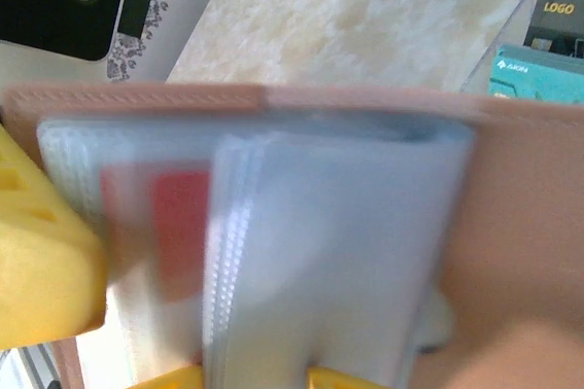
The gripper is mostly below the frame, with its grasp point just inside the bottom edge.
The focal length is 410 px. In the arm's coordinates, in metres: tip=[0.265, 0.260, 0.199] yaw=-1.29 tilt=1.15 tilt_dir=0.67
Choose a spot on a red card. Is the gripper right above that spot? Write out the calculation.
Red card: pixel (177, 230)
Spot straight below the gripper: (257, 386)
Gap right in the picture ≈ 0.009 m, ignoring height (the point only appears left of the landing spot because of the viewpoint)
Gap up in the picture ≈ 0.023 m
Picture right, in the arm's axes = (cos(yaw), sin(yaw)) = (cos(-1.29), sin(-1.29)) = (0.277, -0.961)
Picture up, in the arm's axes = (-sin(yaw), cos(yaw)) = (0.961, 0.277)
Move = gap right * picture right + gap up * picture up = 0.009 * (0.277, -0.961) + 0.023 * (0.961, 0.277) = (0.025, -0.002) m
Goal = tip + move = (0.265, 0.260) + (0.025, -0.002) = (0.290, 0.258) m
Length of the move = sqrt(0.025^2 + (-0.002)^2) = 0.025 m
Lined up (within 0.02 m)? 0.025 >= 0.02, so no
